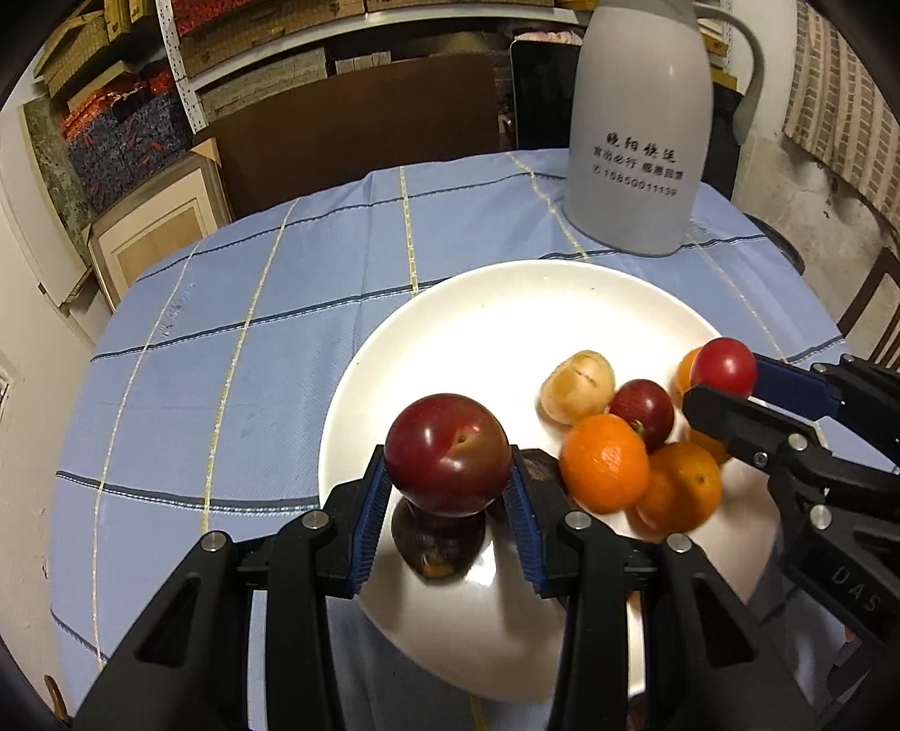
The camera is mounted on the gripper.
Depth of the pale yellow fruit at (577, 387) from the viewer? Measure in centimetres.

15.5cm.

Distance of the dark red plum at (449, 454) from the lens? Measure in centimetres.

9.4cm.

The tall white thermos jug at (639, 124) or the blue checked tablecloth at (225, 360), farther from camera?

The blue checked tablecloth.

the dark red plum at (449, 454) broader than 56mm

No.

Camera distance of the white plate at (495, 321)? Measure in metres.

0.226m.

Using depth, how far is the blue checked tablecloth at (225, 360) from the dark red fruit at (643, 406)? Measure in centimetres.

30.2cm.

